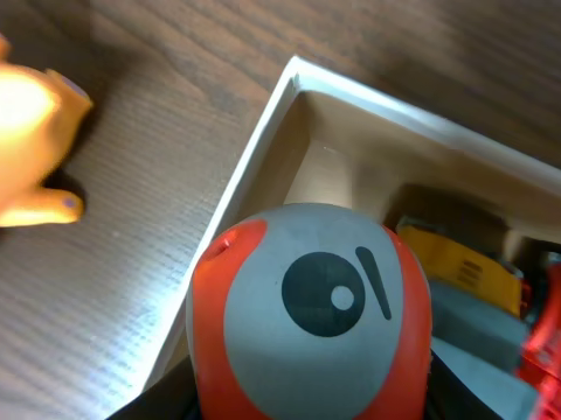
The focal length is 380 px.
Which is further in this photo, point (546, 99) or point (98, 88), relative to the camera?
point (98, 88)

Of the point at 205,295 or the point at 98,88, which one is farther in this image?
the point at 98,88

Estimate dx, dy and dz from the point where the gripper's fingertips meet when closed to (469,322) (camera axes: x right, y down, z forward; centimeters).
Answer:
(5.7, 0.4, 3.0)

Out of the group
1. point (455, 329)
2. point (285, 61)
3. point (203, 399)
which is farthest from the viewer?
point (285, 61)

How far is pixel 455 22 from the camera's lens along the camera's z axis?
187mm

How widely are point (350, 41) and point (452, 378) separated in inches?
6.91

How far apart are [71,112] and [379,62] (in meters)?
0.157

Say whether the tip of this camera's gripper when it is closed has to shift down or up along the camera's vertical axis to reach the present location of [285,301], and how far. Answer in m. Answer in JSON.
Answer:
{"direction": "up", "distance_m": 0.020}

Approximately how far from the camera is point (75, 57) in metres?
0.213

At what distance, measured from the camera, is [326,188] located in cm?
19.6

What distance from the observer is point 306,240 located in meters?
0.066

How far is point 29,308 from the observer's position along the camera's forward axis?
21.6 cm

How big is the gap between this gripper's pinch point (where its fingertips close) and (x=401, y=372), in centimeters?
4.0

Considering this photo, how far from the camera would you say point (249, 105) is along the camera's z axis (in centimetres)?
20.1

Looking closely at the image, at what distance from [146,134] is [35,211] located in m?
0.064

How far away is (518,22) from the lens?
0.183m

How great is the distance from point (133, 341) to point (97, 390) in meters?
0.034

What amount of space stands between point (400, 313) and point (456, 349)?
3.00 inches

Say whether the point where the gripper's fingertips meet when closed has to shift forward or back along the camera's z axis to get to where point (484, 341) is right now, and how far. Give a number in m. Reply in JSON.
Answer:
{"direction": "forward", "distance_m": 0.029}

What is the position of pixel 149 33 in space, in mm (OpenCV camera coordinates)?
(-70, -95, 208)

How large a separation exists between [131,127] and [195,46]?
0.055m

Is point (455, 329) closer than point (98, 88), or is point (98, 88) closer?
point (455, 329)

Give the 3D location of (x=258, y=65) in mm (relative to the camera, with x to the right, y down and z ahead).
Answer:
(-11, -76, 200)

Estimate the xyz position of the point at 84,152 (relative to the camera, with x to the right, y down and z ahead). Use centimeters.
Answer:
(-10.5, -3.1, 21.2)

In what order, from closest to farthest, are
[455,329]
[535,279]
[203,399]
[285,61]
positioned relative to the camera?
[203,399], [455,329], [535,279], [285,61]

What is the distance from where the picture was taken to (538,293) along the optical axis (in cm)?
15.2

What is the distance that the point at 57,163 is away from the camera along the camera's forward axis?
7.67 inches
